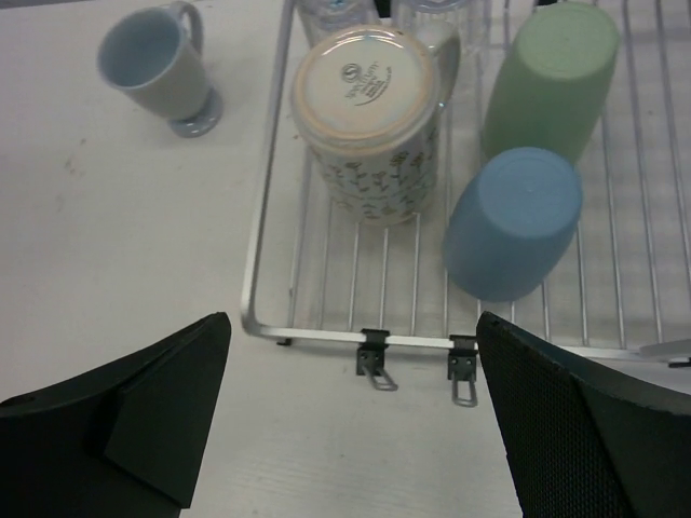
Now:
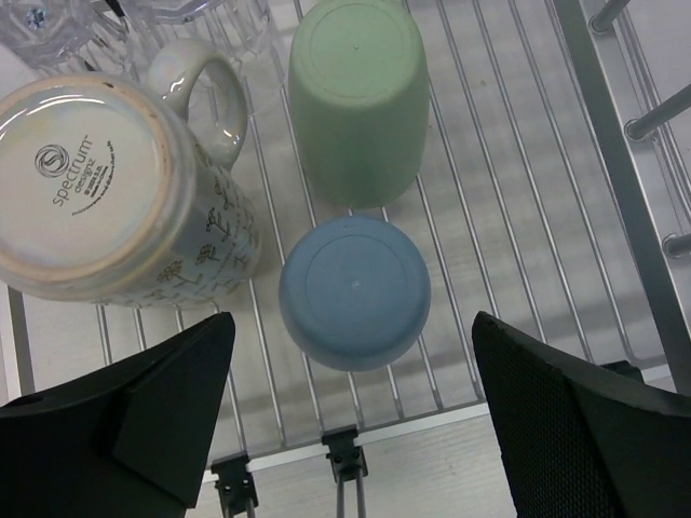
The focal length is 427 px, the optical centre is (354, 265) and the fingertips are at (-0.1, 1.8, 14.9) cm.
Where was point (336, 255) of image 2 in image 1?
[519, 169]
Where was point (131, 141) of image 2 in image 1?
[404, 69]
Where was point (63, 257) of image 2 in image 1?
[345, 127]
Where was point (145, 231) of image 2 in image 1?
[399, 123]
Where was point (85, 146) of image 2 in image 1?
[373, 67]
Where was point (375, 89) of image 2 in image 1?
[572, 67]
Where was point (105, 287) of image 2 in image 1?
[365, 150]
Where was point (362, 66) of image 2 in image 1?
[568, 51]
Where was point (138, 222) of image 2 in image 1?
[396, 116]
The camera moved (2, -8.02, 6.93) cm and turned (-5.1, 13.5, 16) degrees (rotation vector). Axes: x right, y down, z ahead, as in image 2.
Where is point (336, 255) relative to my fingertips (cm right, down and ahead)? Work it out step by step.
Match in image 1: (519, 169)
Lens distortion: small
Without the rotation = (519, 169) rotated by (5.1, -13.5, -16) degrees = (379, 107)
Disparity in y = 107 - 255 = -148 px
Pixels from centre = 107 - 265 = -158 px
Depth = (focal length · move down - pixels from centre · move ahead) / disparity = (427 · (-8.02) - (-158) · 6.93) / (-148) = (-3424.54 - (-1094.94)) / (-148) = -2329.6 / (-148) = 15.7 cm
Right of the camera = (x - centre x) · depth / focal length = (336 - 354) · 15.7 / 427 = -0.7 cm
Down from the camera = (y - centre y) · depth / focal length = (255 - 265) · 15.7 / 427 = -0.4 cm
From the fingertips = (right, down, depth) - fingertips = (-0.7, -0.4, 15.7) - (-0.1, 1.8, 14.9) = (-0.6, -2.2, 0.8) cm
If I closed now, would that point be between the fingertips? no
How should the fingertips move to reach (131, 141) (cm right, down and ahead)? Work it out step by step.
Match in image 1: (404, 69)
Lens distortion: small
Without the rotation = (404, 69) rotated by (5.1, -13.5, -16) degrees = (239, 25)
Disparity in y = 25 - 141 = -116 px
Pixels from centre = 25 - 265 = -240 px
Depth = (focal length · move down - pixels from centre · move ahead) / disparity = (427 · (-8.02) - (-240) · 6.93) / (-116) = (-3424.54 - (-1663.2)) / (-116) = -1761.34 / (-116) = 15.2 cm
Right of the camera = (x - centre x) · depth / focal length = (131 - 354) · 15.2 / 427 = -7.9 cm
Down from the camera = (y - centre y) · depth / focal length = (141 - 265) · 15.2 / 427 = -4.4 cm
From the fingertips = (right, down, depth) - fingertips = (-7.9, -4.4, 15.2) - (-0.1, 1.8, 14.9) = (-7.8, -6.2, 0.3) cm
If I closed now, would that point be between the fingertips? no
